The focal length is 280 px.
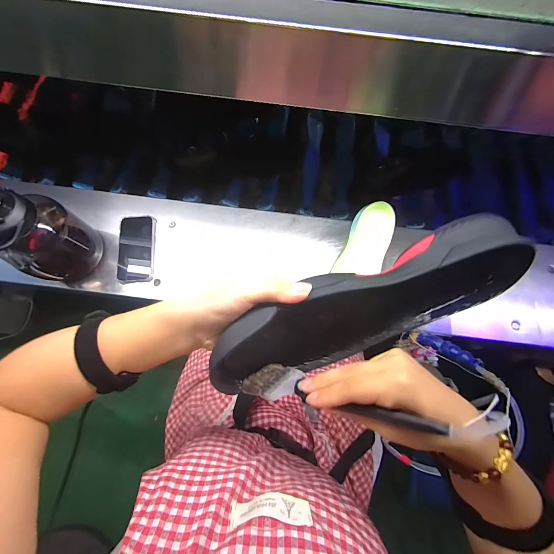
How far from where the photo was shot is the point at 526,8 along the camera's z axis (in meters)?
0.29

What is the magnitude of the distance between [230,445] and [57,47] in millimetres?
690

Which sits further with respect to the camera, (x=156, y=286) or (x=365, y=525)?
(x=156, y=286)

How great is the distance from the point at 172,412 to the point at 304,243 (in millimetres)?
439

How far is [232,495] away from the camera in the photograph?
0.852ft

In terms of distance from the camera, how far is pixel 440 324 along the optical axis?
645 mm

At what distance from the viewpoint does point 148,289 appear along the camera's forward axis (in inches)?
24.12

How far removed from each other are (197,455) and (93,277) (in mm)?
488

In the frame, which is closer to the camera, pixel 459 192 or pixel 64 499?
pixel 459 192

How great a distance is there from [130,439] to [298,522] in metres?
1.28

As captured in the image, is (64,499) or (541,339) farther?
(64,499)

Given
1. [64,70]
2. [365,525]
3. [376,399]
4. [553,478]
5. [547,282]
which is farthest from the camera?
[547,282]

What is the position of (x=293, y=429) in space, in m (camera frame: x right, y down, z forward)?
(0.024, 0.239, 0.472)

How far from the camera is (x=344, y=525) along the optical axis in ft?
0.85

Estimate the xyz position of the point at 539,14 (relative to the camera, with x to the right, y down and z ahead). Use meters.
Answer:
(0.277, -0.279, 0.288)

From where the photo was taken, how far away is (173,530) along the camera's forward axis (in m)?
0.22

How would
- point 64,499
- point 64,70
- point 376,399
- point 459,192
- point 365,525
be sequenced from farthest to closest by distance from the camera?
1. point 64,499
2. point 459,192
3. point 64,70
4. point 365,525
5. point 376,399

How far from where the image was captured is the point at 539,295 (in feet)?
2.36

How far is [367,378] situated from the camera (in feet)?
0.76

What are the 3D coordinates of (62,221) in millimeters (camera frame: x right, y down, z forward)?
(-403, -107, 516)

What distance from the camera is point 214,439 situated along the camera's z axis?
1.114ft

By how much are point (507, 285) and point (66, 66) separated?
30.12 inches

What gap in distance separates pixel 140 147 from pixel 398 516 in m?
1.07
